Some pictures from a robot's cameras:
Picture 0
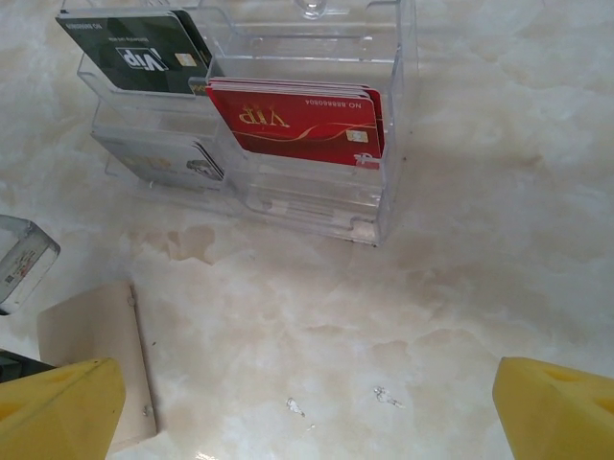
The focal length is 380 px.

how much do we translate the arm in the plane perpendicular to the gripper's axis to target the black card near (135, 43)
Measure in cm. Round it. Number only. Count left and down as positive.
(10, -8)
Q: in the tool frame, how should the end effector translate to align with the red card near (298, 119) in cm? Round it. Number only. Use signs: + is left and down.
(0, -4)
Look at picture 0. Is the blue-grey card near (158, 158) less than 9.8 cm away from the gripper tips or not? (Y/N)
N
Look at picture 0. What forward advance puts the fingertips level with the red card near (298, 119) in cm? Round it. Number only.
13
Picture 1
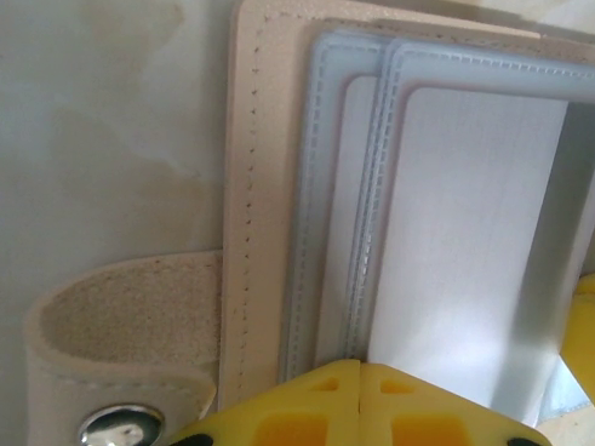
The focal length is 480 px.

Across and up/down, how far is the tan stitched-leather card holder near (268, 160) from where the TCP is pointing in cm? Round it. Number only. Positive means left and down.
(1, -5)
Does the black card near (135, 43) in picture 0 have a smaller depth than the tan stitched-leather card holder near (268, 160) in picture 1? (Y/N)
N
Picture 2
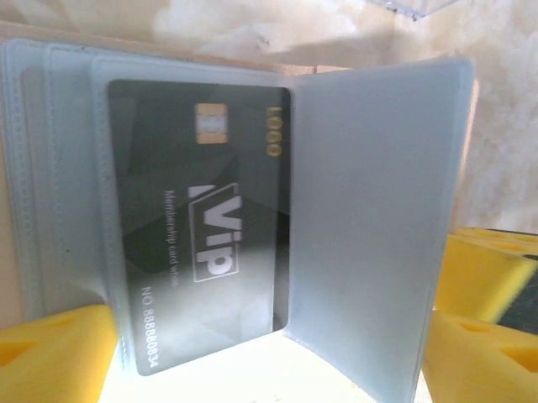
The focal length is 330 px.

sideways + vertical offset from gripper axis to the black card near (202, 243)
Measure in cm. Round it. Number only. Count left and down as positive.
(2, -2)
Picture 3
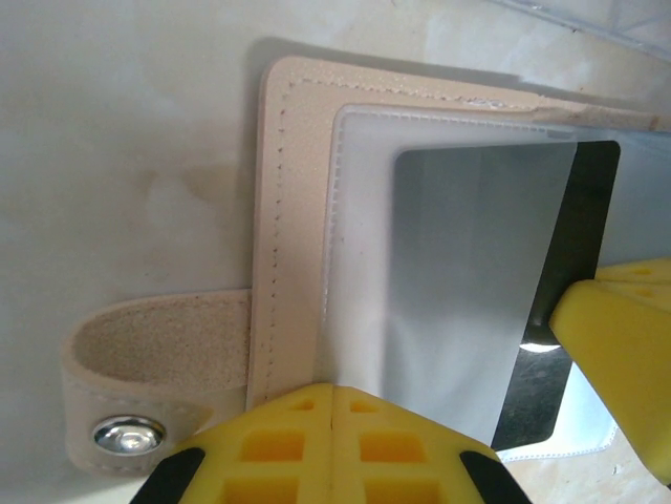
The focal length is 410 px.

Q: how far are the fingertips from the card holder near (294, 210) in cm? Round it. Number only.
5
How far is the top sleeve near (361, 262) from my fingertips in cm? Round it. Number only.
4
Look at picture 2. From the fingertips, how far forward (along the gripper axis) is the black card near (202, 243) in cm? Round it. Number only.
2
